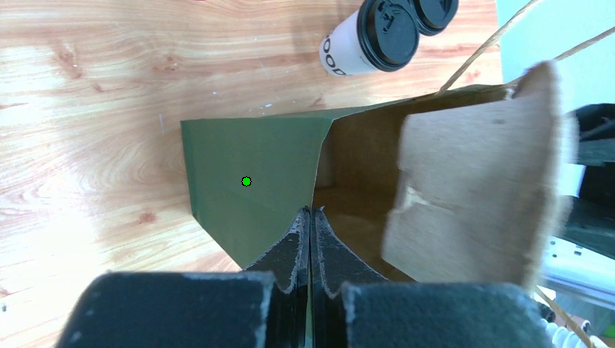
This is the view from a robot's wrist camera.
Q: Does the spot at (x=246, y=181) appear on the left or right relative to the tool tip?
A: Left
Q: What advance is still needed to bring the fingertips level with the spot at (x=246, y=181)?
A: Around 4.6 centimeters
